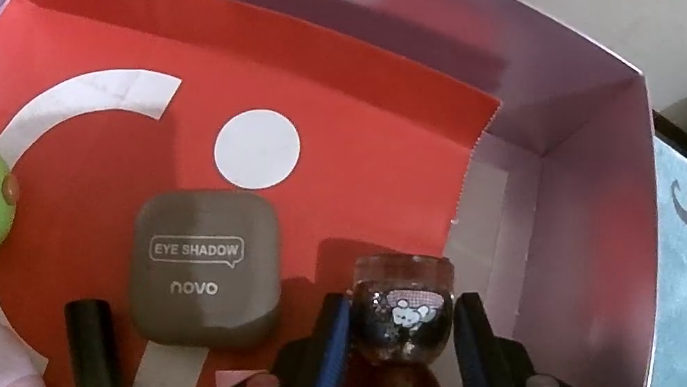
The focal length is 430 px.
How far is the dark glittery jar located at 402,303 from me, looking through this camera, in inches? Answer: 4.3
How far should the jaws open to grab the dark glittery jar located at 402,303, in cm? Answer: 2.6
